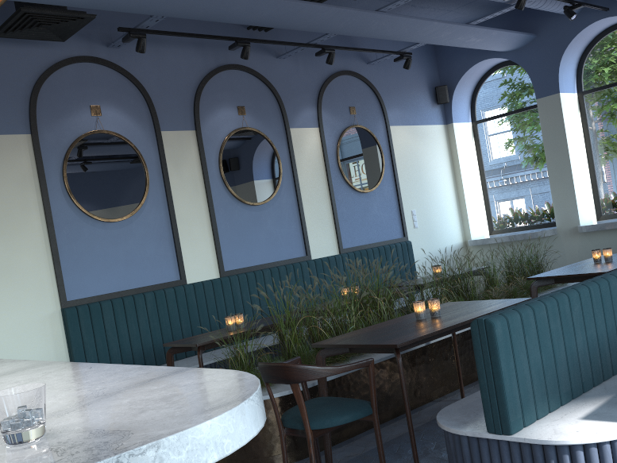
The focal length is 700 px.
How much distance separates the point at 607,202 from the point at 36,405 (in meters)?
9.01

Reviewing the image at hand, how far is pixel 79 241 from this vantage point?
245 inches

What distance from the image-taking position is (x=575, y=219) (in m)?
9.00

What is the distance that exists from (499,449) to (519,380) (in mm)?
317

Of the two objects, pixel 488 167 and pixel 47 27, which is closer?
pixel 47 27

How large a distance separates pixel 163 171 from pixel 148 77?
941 mm

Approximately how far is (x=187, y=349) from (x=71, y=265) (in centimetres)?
141

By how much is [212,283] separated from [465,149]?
192 inches

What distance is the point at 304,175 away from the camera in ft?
26.9

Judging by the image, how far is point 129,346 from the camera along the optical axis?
6348 mm

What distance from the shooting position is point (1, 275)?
18.8 feet

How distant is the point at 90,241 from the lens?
6297 millimetres

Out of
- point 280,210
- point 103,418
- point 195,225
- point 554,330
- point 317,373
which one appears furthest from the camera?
point 280,210

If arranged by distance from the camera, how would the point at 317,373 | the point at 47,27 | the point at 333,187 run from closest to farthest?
the point at 317,373 < the point at 47,27 < the point at 333,187

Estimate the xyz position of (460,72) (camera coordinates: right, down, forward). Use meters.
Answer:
(2.12, -2.22, 9.99)

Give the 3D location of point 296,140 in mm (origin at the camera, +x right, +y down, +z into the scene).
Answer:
(-139, -1044, 8182)

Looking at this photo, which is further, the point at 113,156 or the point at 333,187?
the point at 333,187

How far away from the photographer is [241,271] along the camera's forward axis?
7380 mm

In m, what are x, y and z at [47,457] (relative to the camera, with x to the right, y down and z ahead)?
(-0.46, 0.40, 1.22)

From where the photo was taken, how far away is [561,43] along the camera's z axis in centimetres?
890

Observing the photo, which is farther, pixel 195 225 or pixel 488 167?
pixel 488 167

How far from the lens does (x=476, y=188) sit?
1038cm

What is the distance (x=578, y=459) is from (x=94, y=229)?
4.74 m
